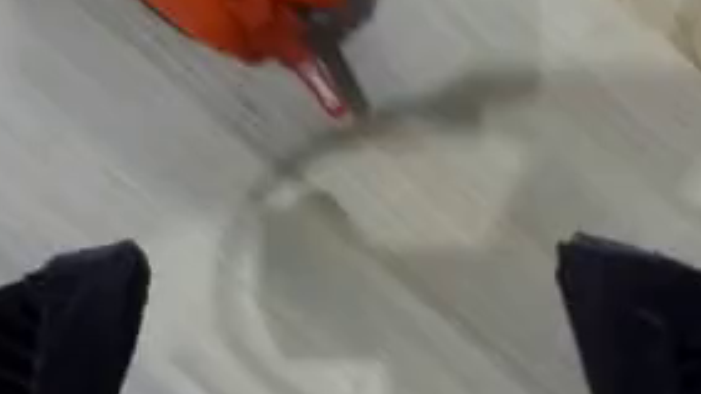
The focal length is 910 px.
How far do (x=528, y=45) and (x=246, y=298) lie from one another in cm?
15.0

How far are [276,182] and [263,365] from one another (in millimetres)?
76

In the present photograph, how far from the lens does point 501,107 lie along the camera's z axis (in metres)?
0.35

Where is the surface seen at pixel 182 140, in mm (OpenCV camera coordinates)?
(-68, -23, 364)

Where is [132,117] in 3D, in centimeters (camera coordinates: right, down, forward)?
(-8.8, -3.2, 36.5)

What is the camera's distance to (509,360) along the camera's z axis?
36.3 centimetres

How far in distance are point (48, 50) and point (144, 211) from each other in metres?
0.07

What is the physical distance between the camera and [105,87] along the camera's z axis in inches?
14.35

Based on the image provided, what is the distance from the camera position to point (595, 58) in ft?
1.13

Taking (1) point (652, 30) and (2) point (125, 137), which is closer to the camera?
(1) point (652, 30)

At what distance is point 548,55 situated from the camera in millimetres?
346

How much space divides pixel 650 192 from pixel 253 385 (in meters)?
0.18

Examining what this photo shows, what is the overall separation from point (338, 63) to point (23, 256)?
0.505 ft

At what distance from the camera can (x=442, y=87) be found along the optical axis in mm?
352

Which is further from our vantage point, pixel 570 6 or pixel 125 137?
pixel 125 137

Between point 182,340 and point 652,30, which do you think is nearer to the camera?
point 652,30

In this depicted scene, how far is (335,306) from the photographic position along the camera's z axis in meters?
0.37

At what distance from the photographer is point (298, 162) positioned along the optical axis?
361 millimetres

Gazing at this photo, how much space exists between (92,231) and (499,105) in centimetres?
17.2

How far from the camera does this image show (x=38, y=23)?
36.4 cm

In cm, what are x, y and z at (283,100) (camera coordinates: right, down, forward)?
(-2.7, -3.8, 35.8)
